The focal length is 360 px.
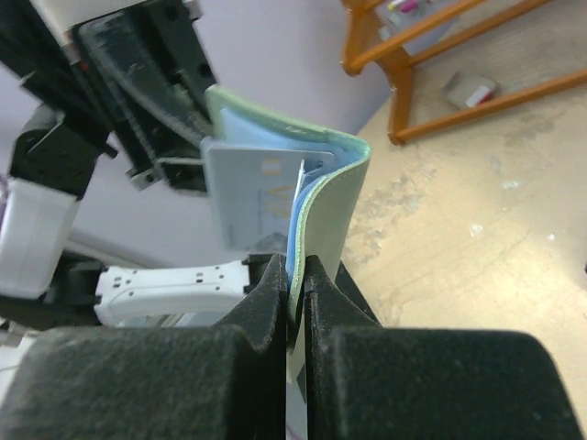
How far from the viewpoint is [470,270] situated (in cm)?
44.2

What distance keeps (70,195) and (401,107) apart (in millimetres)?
512

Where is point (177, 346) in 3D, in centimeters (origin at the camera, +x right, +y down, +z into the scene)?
(-1.1, 1.1, 3.4)

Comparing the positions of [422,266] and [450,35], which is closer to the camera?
[422,266]

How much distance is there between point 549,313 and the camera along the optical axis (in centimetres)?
36.4

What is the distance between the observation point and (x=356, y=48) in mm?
536

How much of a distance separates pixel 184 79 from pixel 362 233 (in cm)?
44.8

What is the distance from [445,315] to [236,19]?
541 millimetres

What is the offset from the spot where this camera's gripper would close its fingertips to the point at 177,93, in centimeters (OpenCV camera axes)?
(-6.5, -8.7, 4.4)

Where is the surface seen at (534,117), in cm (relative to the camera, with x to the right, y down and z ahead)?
(30.4, -13.9, 46.1)

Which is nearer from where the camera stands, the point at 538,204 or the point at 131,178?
the point at 131,178

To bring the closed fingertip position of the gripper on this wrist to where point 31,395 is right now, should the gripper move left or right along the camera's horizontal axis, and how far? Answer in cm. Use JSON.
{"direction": "left", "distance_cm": 2.2}

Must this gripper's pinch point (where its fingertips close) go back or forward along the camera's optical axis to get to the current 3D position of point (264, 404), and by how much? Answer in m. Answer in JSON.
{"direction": "back", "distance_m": 0.094}

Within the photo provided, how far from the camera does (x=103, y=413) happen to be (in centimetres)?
3.0

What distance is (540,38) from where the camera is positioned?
19.65 inches

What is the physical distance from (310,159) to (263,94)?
0.547m

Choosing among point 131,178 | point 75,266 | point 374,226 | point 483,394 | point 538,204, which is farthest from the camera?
point 374,226

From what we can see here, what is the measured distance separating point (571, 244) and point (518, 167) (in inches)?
4.74

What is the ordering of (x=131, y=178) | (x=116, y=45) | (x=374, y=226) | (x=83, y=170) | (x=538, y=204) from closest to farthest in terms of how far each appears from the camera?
(x=116, y=45) < (x=131, y=178) < (x=83, y=170) < (x=538, y=204) < (x=374, y=226)

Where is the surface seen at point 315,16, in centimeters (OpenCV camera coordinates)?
(2.8, -35.6, 60.8)

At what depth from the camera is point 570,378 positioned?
33.2 cm

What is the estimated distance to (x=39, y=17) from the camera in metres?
0.217

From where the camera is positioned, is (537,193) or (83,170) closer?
(83,170)

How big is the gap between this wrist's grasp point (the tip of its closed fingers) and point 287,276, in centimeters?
3.1

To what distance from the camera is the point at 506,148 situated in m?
0.472

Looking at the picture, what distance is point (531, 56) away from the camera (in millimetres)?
498

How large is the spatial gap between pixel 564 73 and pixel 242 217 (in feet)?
1.605
